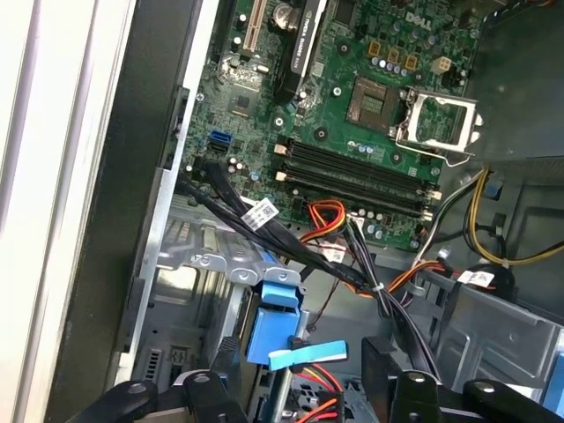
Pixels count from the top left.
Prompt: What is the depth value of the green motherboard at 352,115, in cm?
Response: 30.3

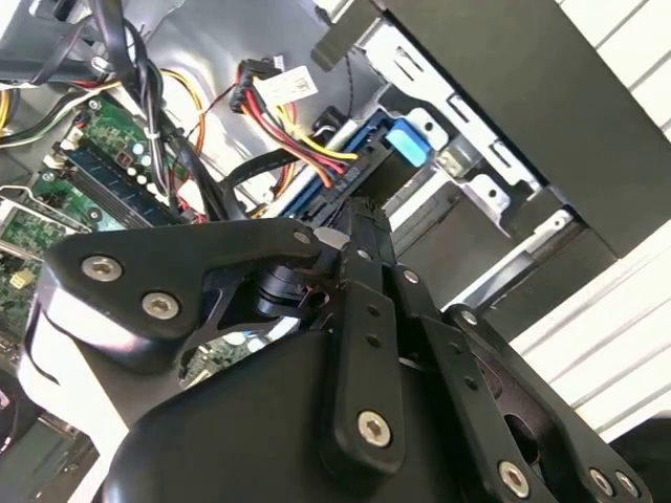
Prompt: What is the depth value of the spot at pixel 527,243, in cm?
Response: 15.5

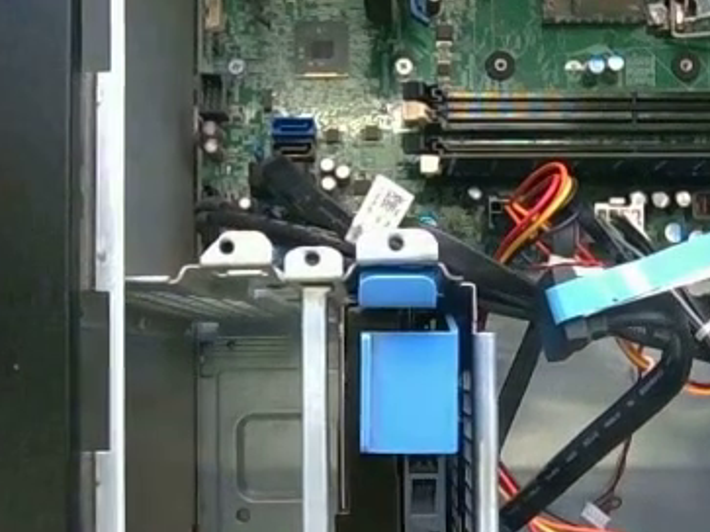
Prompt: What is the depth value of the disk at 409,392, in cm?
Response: 16.3

